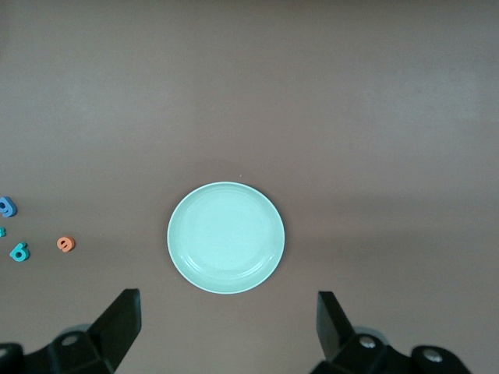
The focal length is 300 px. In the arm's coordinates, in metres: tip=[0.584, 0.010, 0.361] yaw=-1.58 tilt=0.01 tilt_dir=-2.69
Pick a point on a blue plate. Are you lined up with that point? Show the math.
Blue plate: pixel (226, 229)
Spot straight below the gripper: (241, 196)
Error right in the picture ≈ -0.028 m
Error up in the picture ≈ -0.059 m
Picture right, in the arm's axes = (cos(yaw), sin(yaw)) = (cos(-1.58), sin(-1.58)) = (-0.009, -1.000)
Picture up, in the arm's axes = (-sin(yaw), cos(yaw)) = (1.000, -0.009)
Move = error right × picture right + error up × picture up = -0.028 × (-0.009, -1.000) + (-0.059) × (1.000, -0.009) = (-0.059, 0.029) m
Target = tip + move = (0.584, 0.010) + (-0.059, 0.029) = (0.525, 0.039) m
Length of the move = √((-0.059)² + 0.029²) = 0.066 m
Lined up (within 0.02 m)? 0.066 ≥ 0.02, so no
